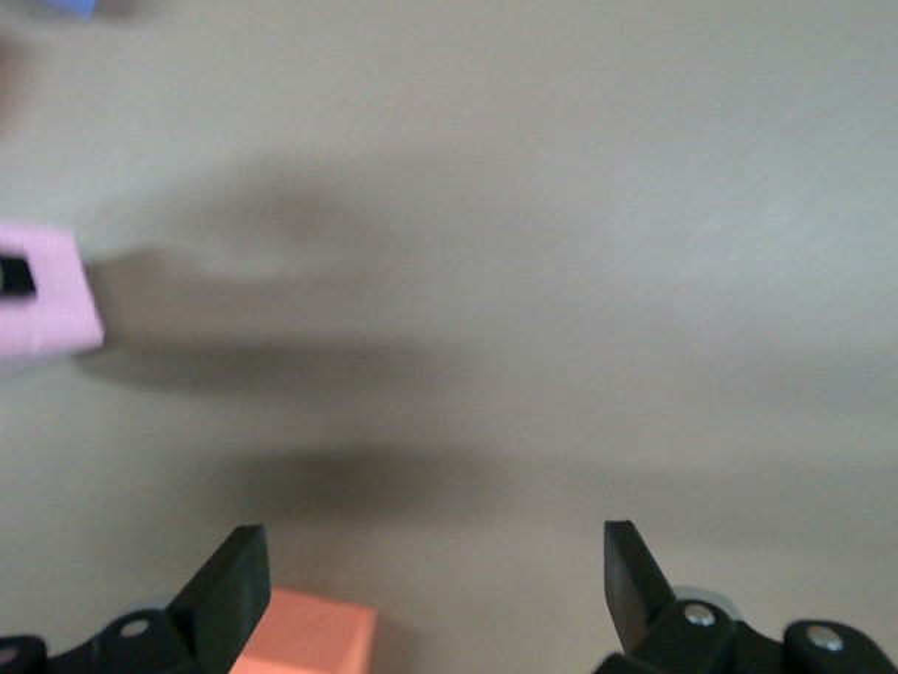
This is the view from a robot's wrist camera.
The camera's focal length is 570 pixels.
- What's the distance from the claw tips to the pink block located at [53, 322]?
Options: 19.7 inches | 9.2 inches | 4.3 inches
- 9.2 inches
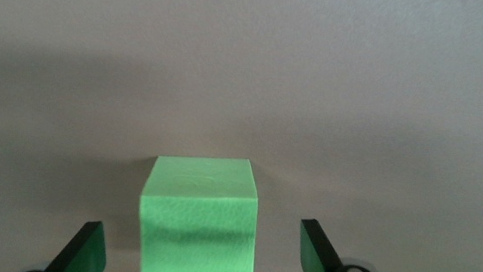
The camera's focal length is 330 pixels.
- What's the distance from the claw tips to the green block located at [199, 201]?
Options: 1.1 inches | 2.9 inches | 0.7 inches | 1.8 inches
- 0.7 inches
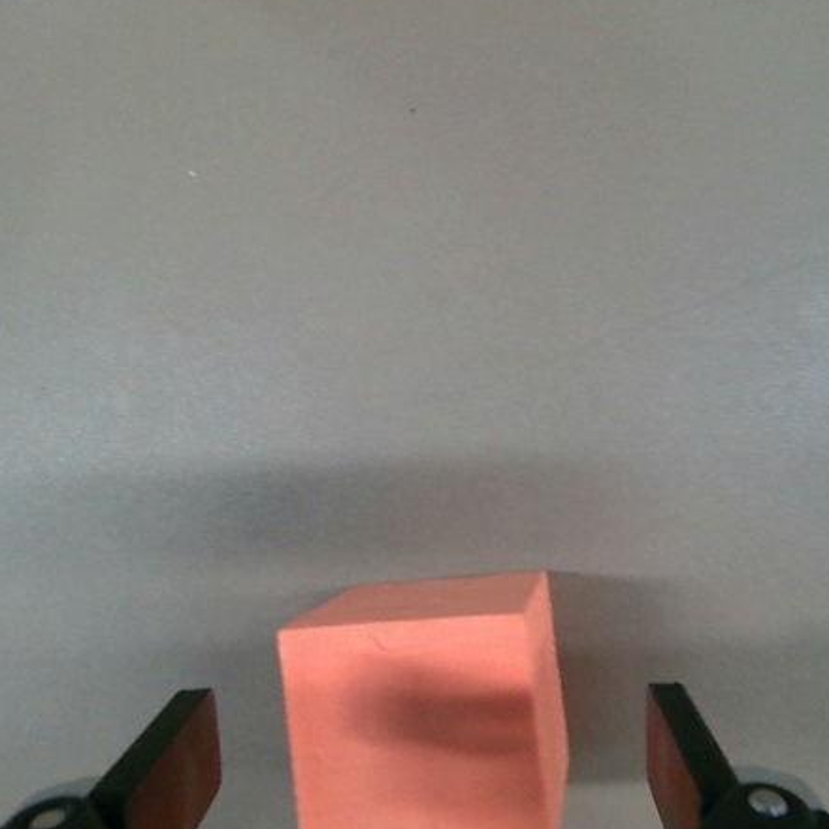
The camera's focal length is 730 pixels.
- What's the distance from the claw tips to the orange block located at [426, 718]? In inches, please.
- 0.4 inches
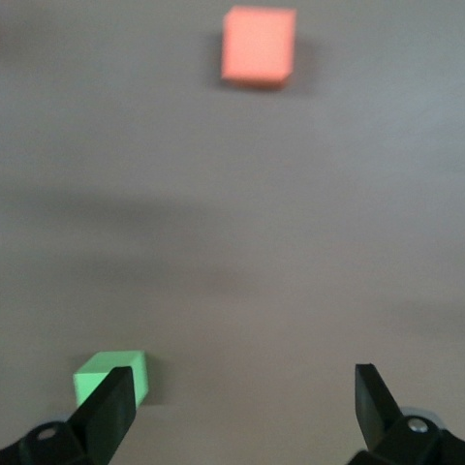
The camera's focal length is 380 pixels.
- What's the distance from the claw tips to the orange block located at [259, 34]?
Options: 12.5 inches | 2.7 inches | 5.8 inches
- 12.5 inches
